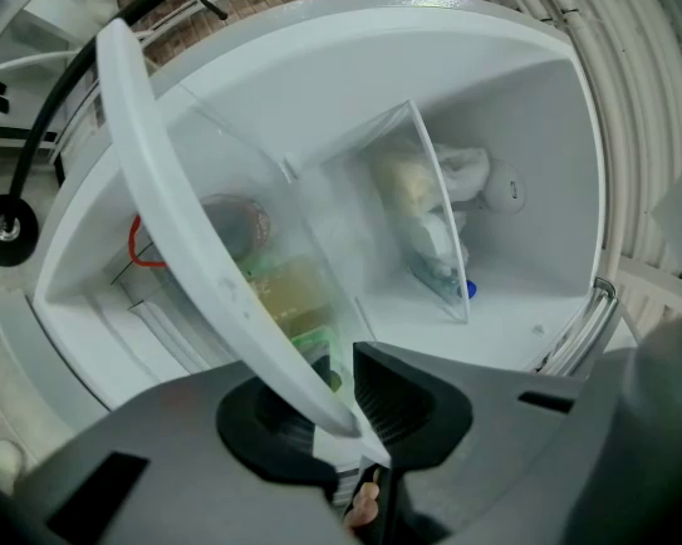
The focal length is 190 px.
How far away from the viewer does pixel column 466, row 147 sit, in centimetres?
It's roughly 32.8 cm from the lens.
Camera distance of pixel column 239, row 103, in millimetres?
Somewhere near 92 mm.
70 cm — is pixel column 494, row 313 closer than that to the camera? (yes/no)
yes
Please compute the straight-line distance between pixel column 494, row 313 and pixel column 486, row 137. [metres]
About 0.361 m apart.
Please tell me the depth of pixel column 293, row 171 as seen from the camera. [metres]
It's roughly 0.320 m from the lens.
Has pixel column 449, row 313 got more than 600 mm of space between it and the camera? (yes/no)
no
